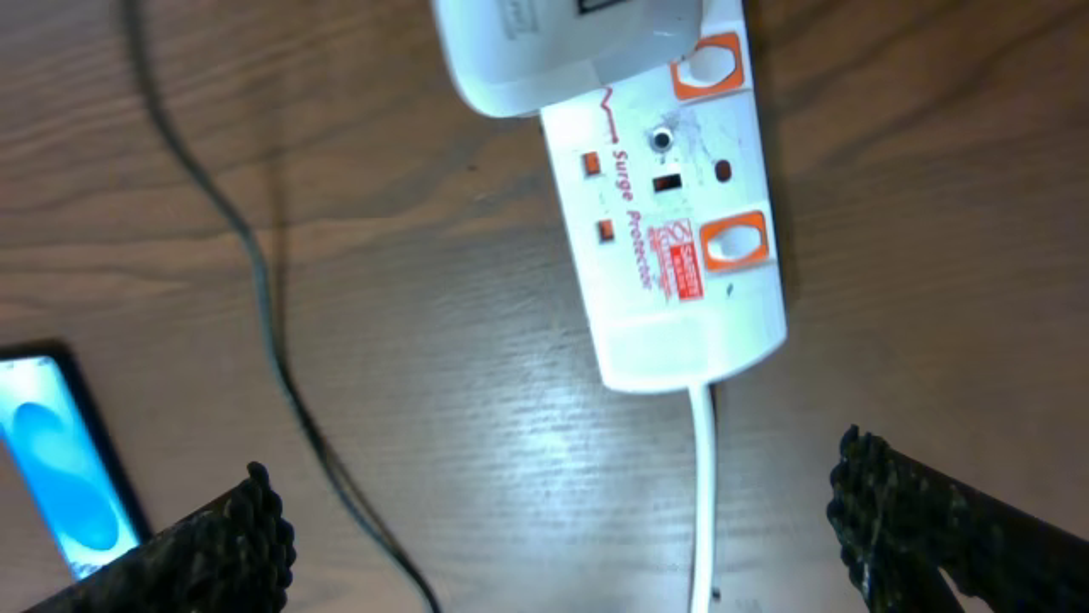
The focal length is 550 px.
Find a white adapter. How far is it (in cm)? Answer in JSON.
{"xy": [535, 50], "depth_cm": 13.9}
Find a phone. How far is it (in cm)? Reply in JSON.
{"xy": [55, 433], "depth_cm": 31.7}
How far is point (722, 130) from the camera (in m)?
0.165
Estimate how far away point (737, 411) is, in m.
0.216
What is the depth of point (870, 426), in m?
0.204
